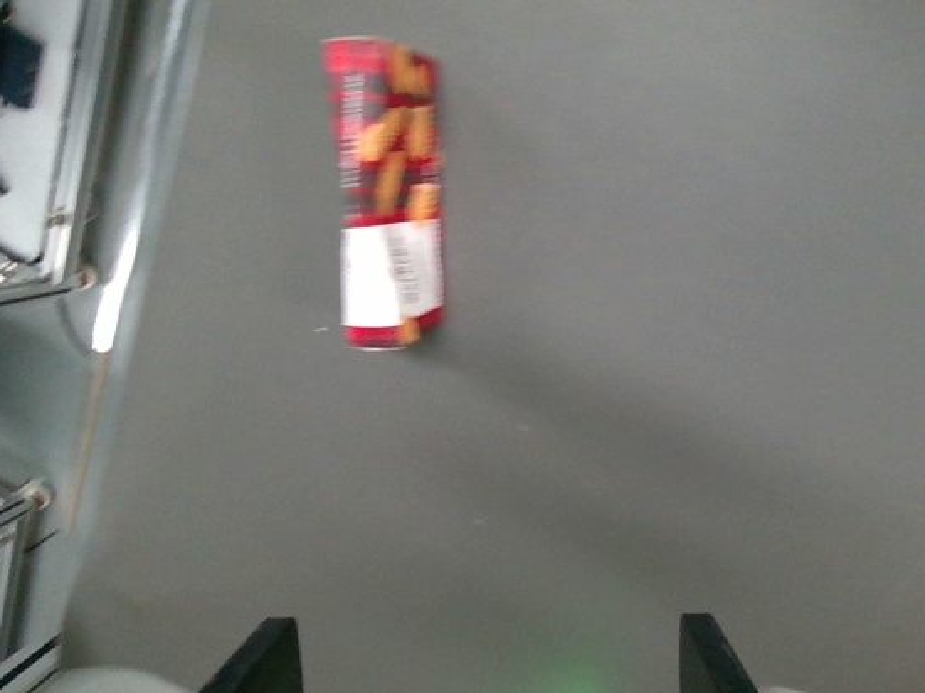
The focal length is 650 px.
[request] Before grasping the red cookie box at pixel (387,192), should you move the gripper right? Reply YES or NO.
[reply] NO
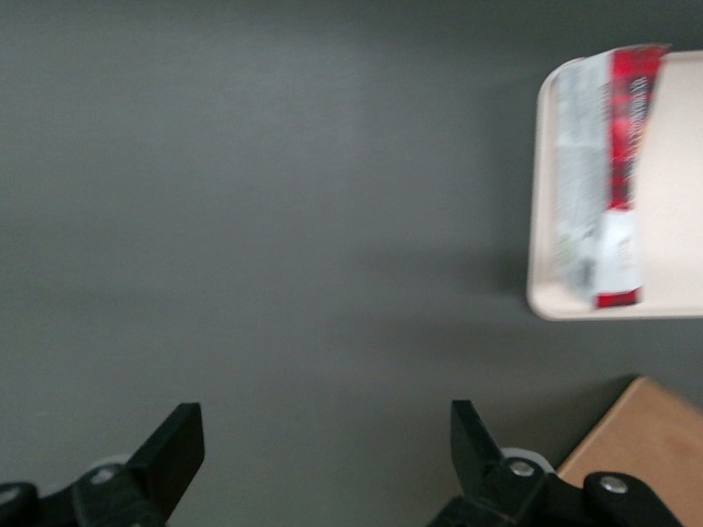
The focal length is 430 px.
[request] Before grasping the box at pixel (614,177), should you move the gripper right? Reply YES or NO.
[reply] YES
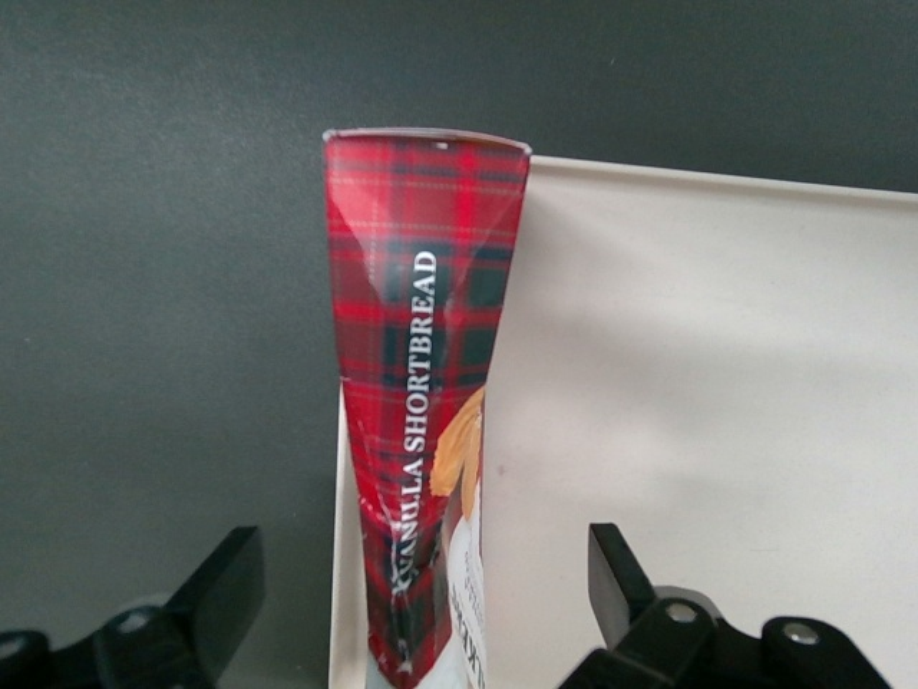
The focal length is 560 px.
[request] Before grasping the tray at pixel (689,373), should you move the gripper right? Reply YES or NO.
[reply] YES
